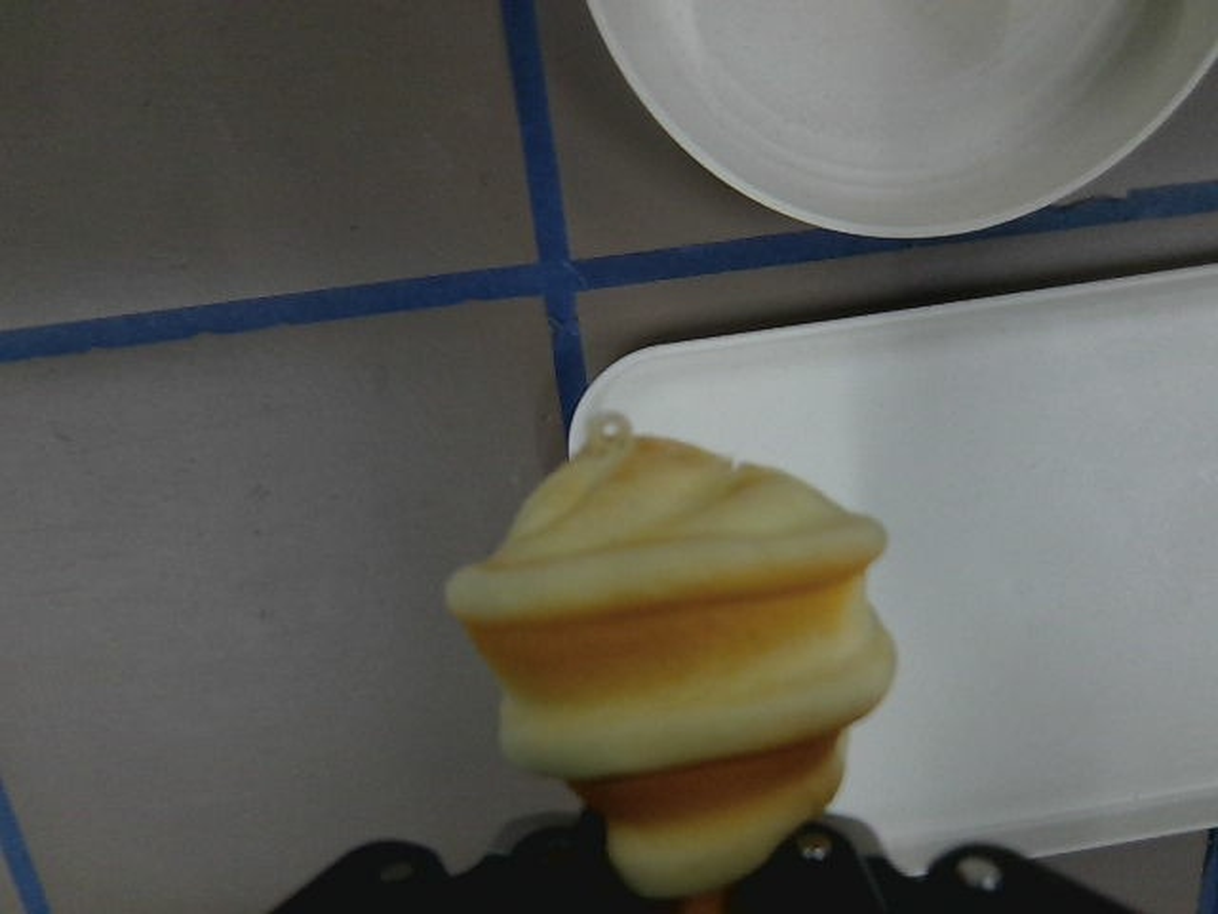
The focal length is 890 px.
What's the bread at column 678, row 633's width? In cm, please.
5.3 cm
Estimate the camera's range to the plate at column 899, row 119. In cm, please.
27.3 cm
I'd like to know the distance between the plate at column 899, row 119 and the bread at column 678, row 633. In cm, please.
22.7 cm
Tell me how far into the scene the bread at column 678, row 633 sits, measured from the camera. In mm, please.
102 mm
